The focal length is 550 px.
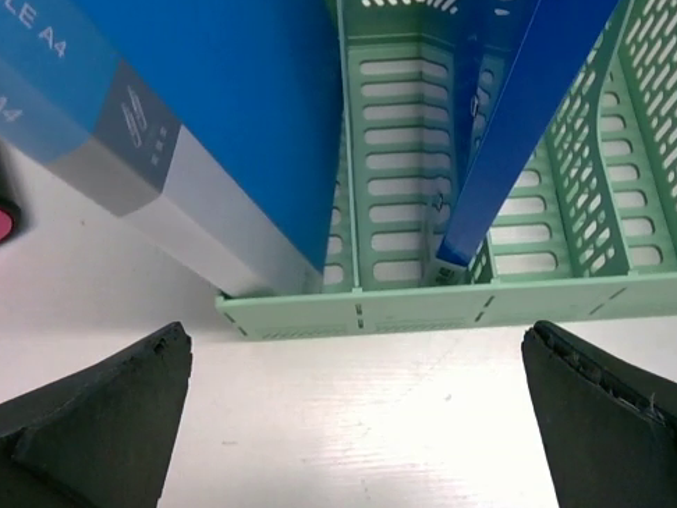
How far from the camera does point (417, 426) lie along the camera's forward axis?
1.188 ft

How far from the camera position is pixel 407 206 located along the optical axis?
41.2 centimetres

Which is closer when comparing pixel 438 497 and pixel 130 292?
pixel 438 497

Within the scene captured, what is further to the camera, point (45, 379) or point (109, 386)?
point (45, 379)

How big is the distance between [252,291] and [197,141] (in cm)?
10.3

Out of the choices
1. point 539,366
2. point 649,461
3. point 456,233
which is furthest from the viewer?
point 456,233

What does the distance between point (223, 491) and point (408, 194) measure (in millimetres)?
245

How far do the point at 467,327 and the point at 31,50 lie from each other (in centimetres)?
30.9

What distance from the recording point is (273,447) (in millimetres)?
364

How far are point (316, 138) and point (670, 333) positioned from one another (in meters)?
0.291

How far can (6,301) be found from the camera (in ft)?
1.363

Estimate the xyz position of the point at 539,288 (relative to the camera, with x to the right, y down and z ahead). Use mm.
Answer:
(116, 20, 312)

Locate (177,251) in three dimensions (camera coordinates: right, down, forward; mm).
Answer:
(-74, -1, 254)

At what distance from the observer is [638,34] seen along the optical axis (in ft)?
1.369

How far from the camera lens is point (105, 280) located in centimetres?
41.5

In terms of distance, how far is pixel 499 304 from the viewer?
33.3 cm

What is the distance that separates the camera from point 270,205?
0.312 meters

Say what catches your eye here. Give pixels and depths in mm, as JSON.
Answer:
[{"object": "leaning blue folder", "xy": [537, 92], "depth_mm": 164}, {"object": "white desk", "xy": [399, 453], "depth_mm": 357}]
